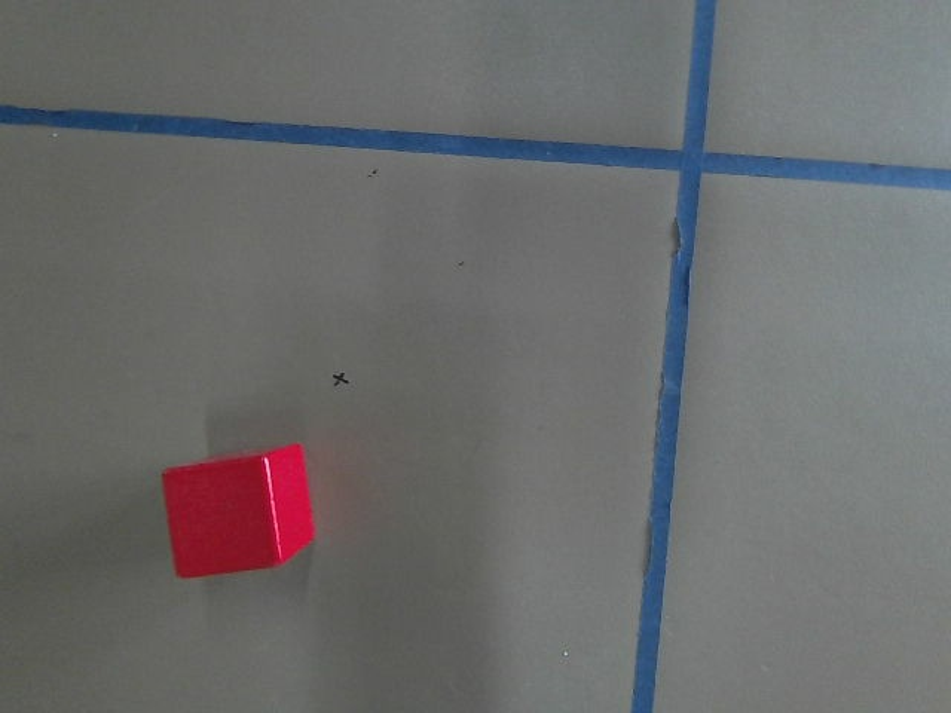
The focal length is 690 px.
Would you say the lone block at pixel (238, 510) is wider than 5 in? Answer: No
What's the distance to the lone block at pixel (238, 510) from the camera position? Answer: About 11.9 in from the camera.
